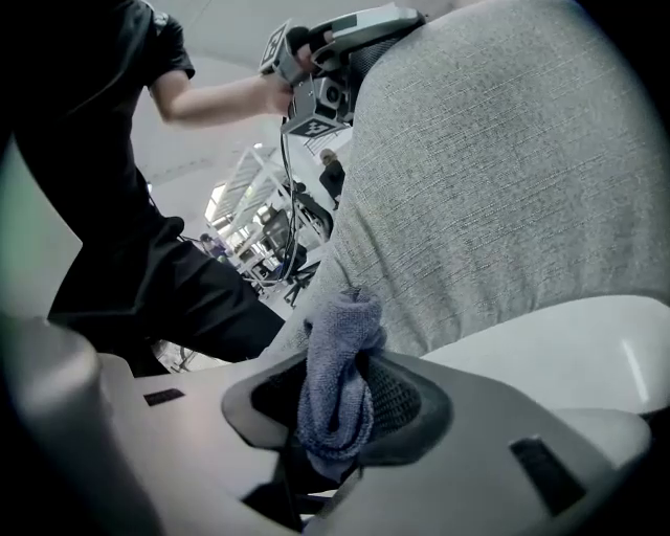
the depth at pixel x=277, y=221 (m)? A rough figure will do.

1.9 meters

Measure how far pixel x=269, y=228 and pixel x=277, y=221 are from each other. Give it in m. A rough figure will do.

0.2 meters

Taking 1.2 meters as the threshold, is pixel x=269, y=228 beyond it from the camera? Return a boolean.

True

